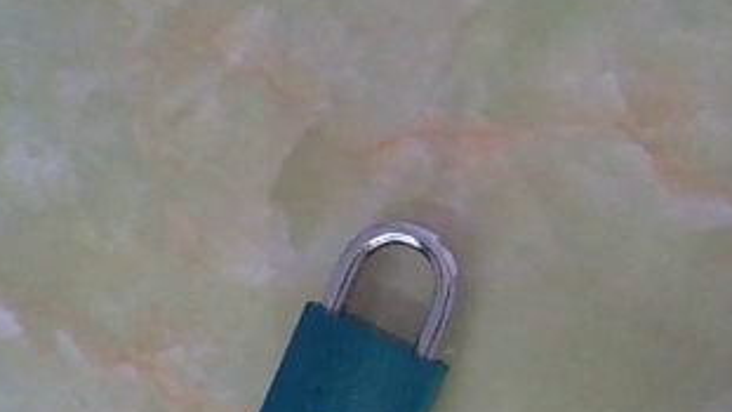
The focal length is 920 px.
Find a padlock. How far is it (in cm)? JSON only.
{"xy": [358, 399], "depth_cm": 13.9}
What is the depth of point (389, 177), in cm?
15.1
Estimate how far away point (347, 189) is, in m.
0.154
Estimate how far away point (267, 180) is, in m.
0.160
